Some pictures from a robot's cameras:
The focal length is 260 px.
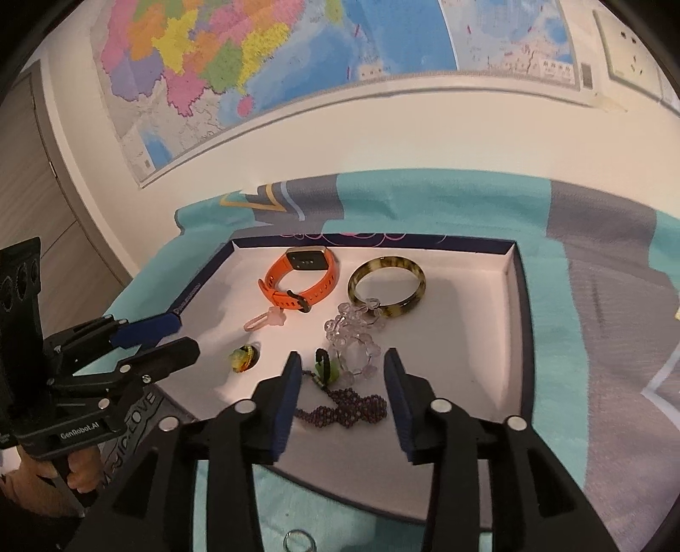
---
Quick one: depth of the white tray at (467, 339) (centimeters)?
15.4
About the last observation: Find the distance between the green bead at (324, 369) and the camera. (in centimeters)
15.5
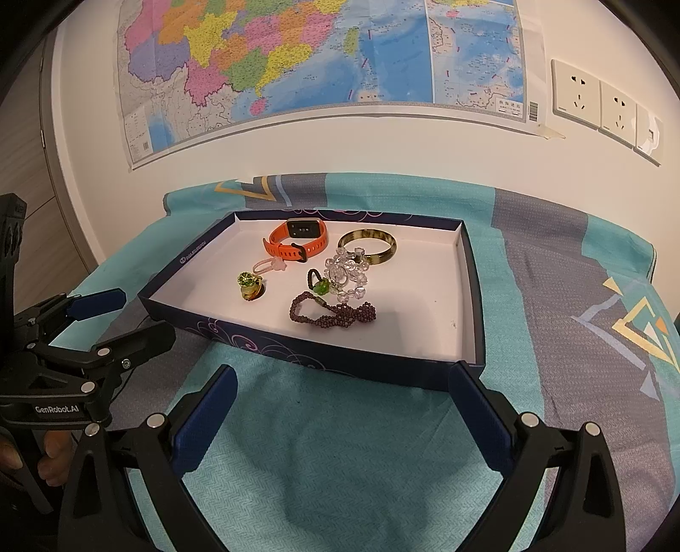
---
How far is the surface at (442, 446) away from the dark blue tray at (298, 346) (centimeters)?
10.4
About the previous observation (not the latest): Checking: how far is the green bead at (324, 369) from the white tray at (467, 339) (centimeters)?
9.4
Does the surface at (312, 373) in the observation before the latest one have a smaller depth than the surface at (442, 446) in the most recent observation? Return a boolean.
False
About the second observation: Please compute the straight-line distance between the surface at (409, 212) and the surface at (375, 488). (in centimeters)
34.2
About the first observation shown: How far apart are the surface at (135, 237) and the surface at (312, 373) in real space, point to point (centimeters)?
108.3
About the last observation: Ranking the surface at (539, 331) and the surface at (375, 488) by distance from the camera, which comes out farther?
surface at (539, 331)
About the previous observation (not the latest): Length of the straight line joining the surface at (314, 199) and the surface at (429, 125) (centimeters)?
17.8
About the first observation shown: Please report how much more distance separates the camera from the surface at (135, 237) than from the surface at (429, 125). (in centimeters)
58.2
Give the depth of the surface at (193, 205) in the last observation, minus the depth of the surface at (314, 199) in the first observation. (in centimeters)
14.9
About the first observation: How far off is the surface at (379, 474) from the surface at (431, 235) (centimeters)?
16.9
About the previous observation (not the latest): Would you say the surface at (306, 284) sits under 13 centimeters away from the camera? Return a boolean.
False
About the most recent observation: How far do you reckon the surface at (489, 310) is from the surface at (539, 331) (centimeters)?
4.9
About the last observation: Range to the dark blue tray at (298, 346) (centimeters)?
15.5
